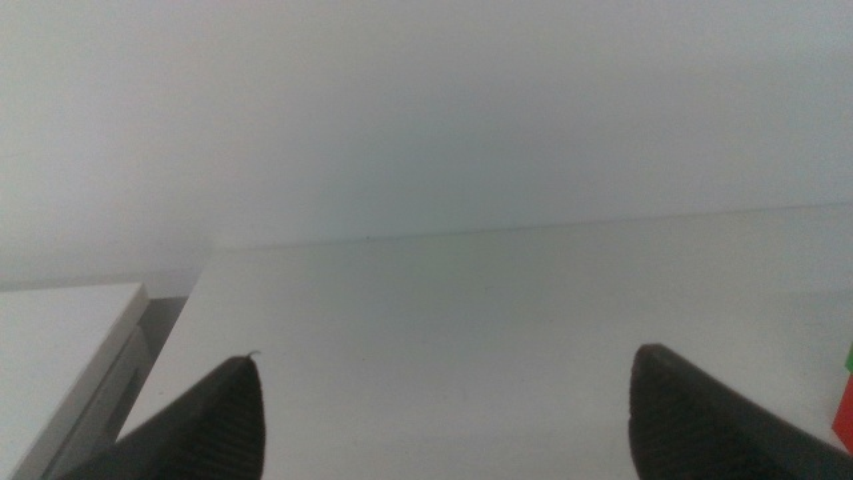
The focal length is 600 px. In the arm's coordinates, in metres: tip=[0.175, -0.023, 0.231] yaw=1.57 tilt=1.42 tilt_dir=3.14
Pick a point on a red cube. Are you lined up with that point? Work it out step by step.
Red cube: pixel (847, 399)
Spot straight below the gripper: below the image
Gap right in the image ≈ 0.254 m
Gap up in the image ≈ 0.187 m
Image right, in the arm's axes = (cos(yaw), sin(yaw)) = (cos(1.57), sin(1.57)) = (0.001, 1.000)
Image up, in the arm's axes = (-sin(yaw), cos(yaw)) = (-1.000, 0.001)
Move = gap right × image right + gap up × image up = 0.254 × (0.001, 1.000) + 0.187 × (-1.000, 0.001) = (-0.187, 0.254) m
New position = tip + move = (0.175, -0.023) + (-0.187, 0.254) = (-0.012, 0.231) m
Length of the move = √((-0.187)² + 0.254²) = 0.315 m
Lined up (within 0.02 m)? 0.315 ≥ 0.02, so no
